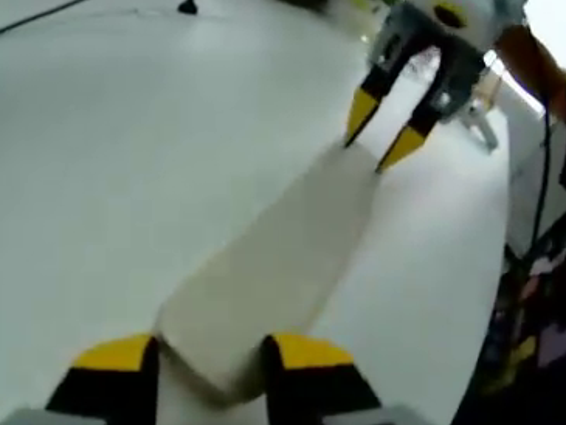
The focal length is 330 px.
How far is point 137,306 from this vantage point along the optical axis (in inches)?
5.57

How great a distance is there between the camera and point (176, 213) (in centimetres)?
18.8

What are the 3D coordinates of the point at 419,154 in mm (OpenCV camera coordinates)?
(191, -75, 415)

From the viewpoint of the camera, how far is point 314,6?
0.917 metres

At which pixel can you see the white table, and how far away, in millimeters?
[20, 183], 148 millimeters

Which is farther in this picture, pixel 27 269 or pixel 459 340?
pixel 459 340

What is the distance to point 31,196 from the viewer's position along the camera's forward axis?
0.147 meters

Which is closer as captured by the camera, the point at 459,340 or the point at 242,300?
the point at 242,300

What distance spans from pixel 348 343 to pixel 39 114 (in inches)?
10.62

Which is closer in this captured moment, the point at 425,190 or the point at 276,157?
the point at 276,157

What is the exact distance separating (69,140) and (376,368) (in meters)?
0.252

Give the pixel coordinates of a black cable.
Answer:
(20, 24)

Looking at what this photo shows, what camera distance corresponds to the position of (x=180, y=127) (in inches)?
9.56

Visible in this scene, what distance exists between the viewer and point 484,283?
28.9 cm

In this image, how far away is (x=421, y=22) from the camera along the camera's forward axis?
0.681 feet

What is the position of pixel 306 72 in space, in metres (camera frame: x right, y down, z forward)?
(0.041, -0.203, 0.445)

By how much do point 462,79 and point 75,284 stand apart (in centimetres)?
29.5

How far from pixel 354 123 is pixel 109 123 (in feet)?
0.641

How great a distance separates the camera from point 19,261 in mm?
123
